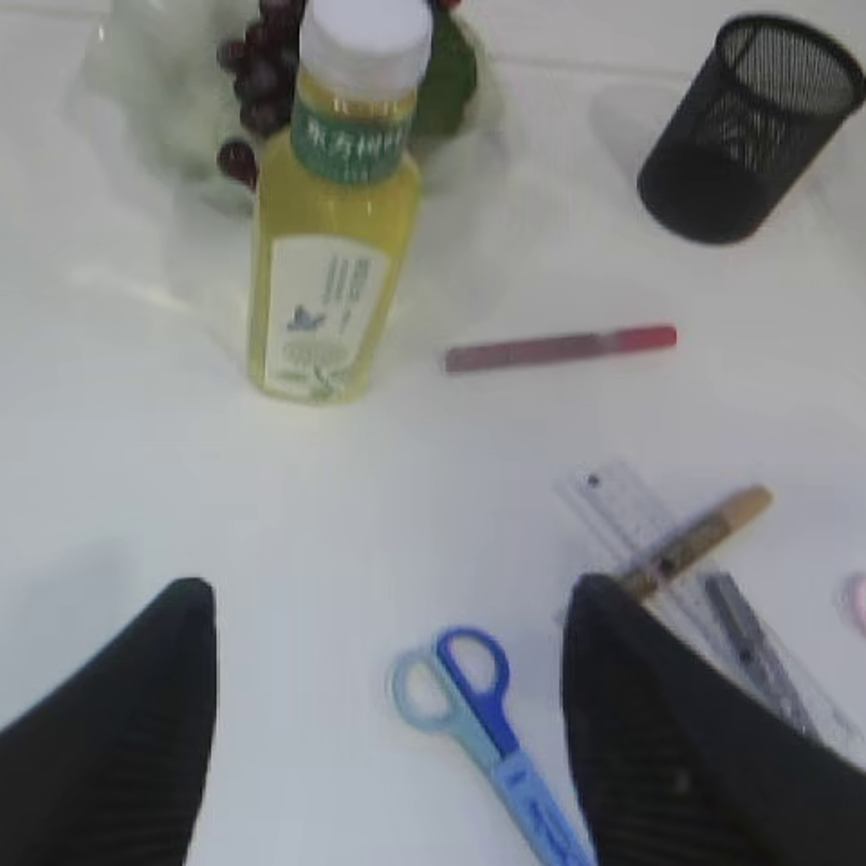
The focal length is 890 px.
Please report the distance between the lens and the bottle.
Roughly 31.3 cm from the viewpoint.
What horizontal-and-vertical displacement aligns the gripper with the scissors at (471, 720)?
Just 3.6 cm right and 17.8 cm down.
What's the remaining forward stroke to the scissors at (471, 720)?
The scissors at (471, 720): 19.1 cm.
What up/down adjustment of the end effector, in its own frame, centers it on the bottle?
Nudge it 3.1 cm up.
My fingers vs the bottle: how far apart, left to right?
Should be 1.6 cm left.
